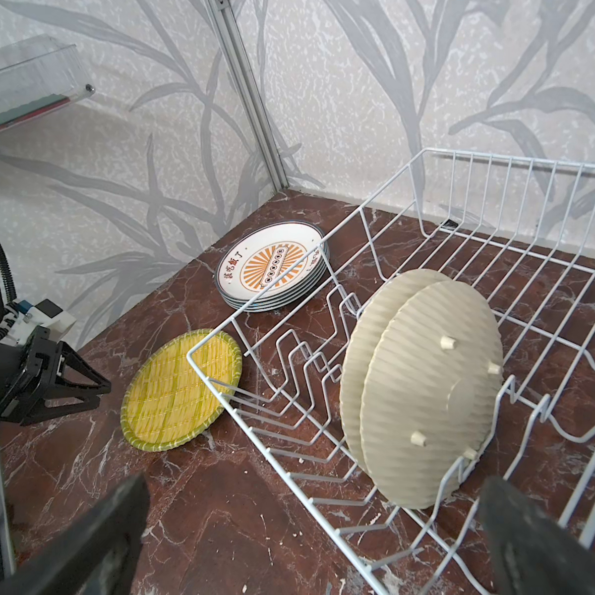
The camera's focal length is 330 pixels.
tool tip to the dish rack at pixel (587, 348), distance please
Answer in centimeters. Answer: 39.9 centimeters.
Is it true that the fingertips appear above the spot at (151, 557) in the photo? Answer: Yes.
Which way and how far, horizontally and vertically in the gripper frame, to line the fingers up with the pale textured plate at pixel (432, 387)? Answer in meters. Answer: It's 0.089 meters to the right and 0.077 meters down.
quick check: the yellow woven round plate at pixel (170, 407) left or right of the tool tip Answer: From what I can see, left.
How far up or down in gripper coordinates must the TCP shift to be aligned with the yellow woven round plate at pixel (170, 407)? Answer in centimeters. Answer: You'd move 23.9 centimeters down.
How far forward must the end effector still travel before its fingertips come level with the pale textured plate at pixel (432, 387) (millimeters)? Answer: About 133 millimeters along the axis.
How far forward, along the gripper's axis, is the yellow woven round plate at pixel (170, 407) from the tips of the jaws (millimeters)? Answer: Roughly 284 millimeters ahead of the tips.
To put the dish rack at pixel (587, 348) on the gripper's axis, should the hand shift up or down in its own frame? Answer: In the gripper's frame, the vertical direction toward the dish rack at pixel (587, 348) is down.
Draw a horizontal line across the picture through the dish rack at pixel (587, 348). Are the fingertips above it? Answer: No.
